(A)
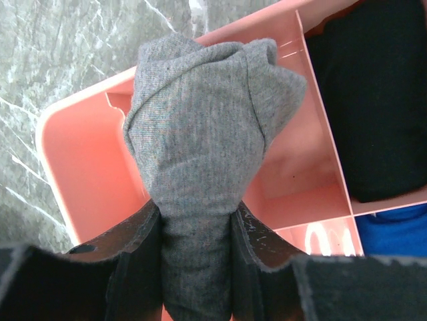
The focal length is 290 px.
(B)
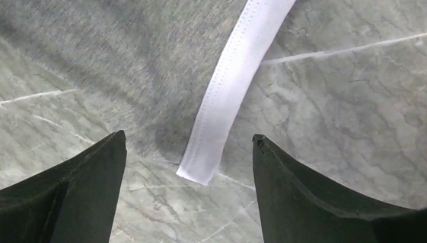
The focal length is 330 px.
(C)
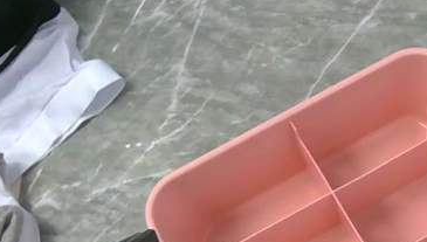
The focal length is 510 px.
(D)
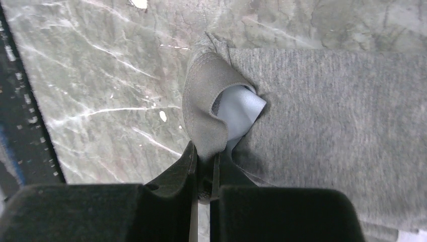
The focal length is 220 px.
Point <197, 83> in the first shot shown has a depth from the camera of 9.7 cm.
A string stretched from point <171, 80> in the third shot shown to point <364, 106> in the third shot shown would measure 20.3 cm.
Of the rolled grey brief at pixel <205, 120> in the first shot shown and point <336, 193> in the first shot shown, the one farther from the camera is point <336, 193> in the first shot shown.
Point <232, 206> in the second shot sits 21.9 cm from the camera.
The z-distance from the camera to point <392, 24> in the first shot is 14.2 cm.
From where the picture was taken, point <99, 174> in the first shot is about 22.7 cm away.
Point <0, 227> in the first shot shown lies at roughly 34.5 cm from the camera.
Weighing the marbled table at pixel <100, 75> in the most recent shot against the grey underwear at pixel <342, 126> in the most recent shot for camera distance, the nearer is the grey underwear.
